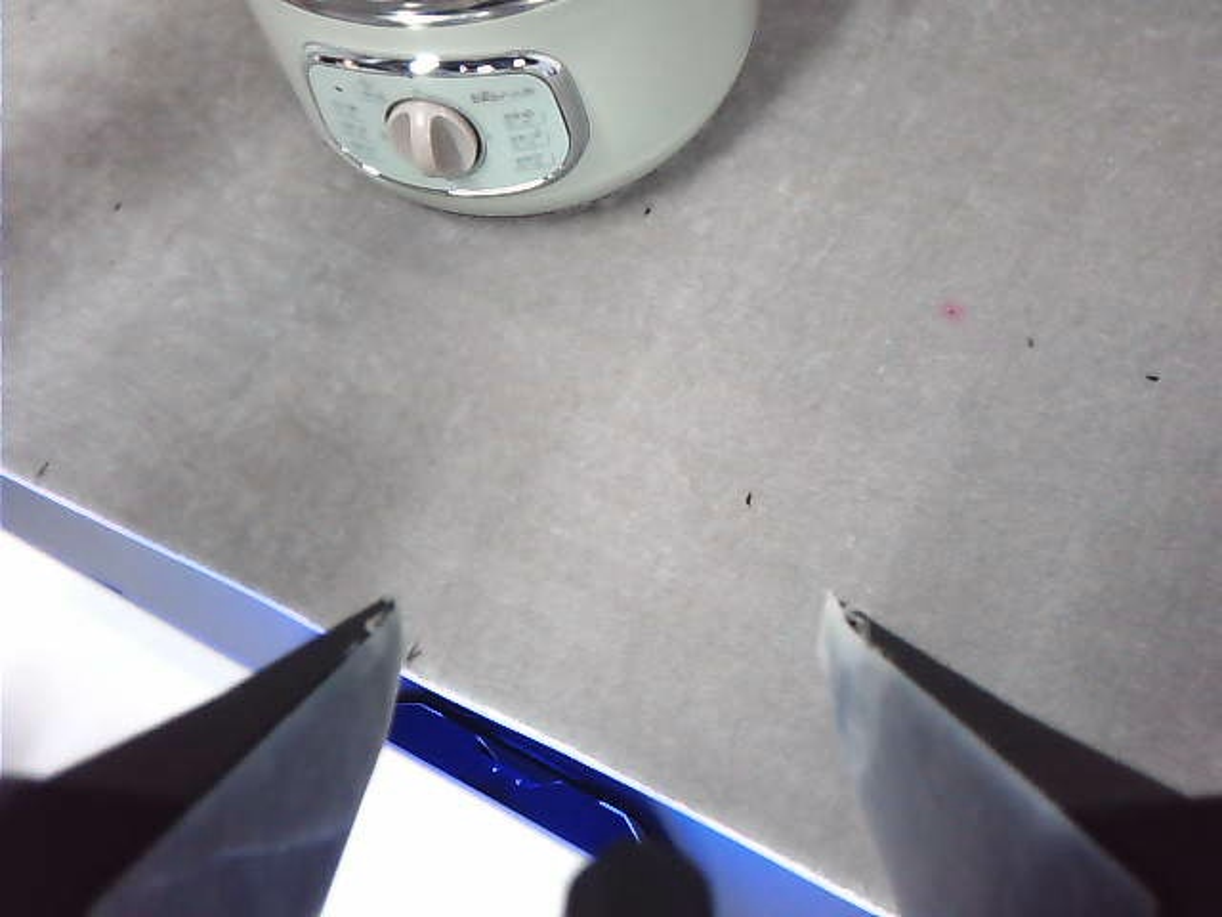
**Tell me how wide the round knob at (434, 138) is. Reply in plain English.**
The width across the round knob at (434, 138) works out to 3.8 centimeters.

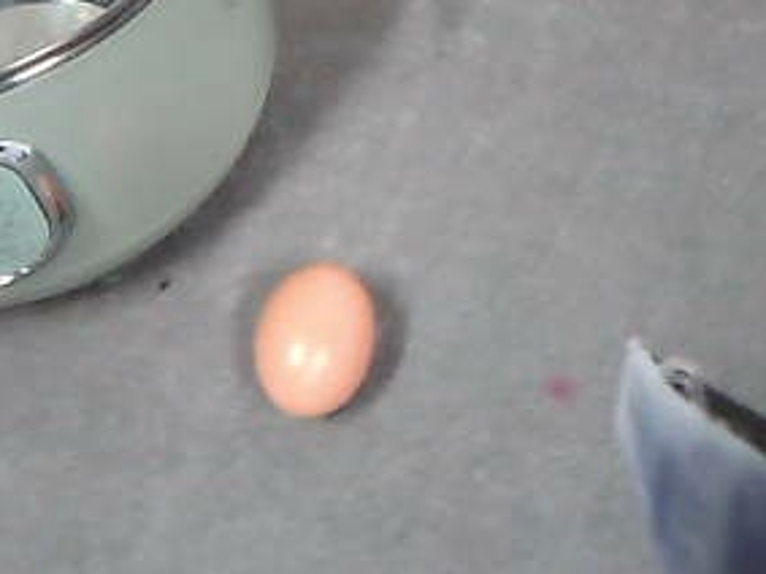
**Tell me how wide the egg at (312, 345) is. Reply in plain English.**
The width across the egg at (312, 345) works out to 4.2 centimeters.

